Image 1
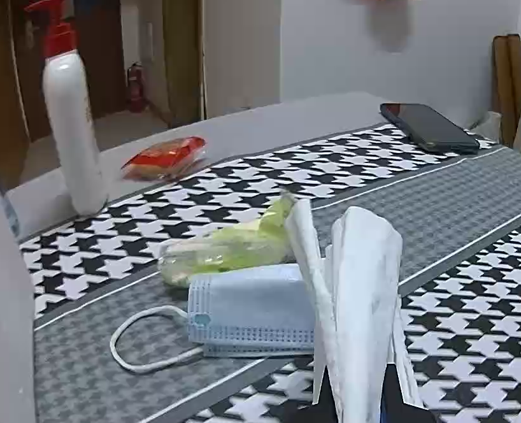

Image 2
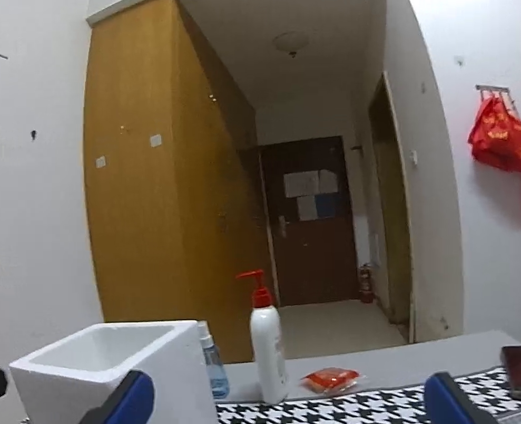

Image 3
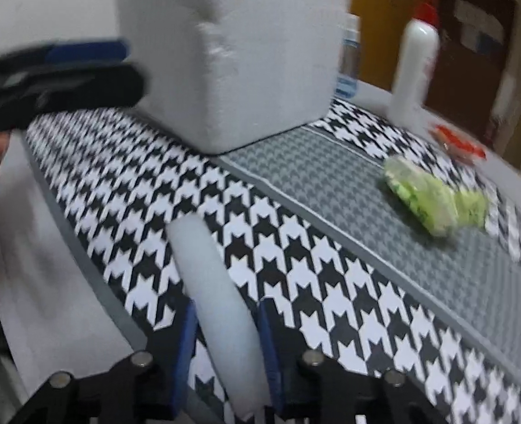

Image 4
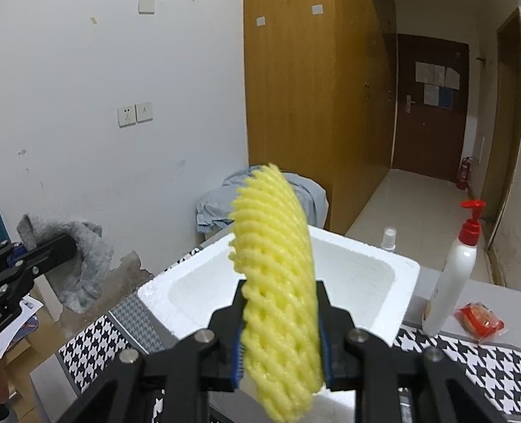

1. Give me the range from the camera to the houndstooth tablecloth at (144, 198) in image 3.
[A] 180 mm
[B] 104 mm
A
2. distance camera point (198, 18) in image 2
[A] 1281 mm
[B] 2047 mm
B
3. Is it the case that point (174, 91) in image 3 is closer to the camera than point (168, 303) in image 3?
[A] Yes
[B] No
B
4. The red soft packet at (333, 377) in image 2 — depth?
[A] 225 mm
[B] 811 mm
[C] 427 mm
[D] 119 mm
C
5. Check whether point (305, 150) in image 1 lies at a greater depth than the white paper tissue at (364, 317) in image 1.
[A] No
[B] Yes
B
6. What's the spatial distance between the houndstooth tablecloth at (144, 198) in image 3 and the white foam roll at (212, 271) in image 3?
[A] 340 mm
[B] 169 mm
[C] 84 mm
C
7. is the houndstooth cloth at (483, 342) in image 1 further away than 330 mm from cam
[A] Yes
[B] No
B
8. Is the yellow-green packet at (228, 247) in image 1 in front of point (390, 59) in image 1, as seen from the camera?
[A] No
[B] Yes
B
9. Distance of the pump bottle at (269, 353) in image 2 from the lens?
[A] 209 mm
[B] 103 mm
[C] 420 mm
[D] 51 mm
C
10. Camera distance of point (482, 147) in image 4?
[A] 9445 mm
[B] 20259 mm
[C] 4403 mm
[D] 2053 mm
D
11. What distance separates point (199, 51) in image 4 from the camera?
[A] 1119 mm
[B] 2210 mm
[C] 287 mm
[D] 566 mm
A
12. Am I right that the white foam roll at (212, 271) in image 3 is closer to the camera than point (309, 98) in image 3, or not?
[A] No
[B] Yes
B
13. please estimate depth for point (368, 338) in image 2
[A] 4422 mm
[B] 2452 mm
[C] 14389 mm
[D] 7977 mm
B
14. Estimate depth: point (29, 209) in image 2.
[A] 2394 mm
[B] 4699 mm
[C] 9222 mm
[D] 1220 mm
D
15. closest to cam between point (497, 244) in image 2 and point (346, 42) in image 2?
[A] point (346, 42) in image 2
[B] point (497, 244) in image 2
B
